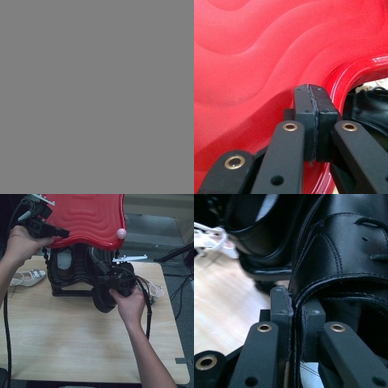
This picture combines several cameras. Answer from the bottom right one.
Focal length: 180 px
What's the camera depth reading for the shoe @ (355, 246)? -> About 10.1 centimeters.
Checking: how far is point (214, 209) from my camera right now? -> About 23.4 centimeters.
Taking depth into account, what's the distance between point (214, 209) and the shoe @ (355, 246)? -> About 21.3 centimeters.
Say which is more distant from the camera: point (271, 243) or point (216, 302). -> Point (216, 302).
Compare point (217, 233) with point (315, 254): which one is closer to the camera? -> Point (315, 254).
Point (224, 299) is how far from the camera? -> About 39.9 centimeters.
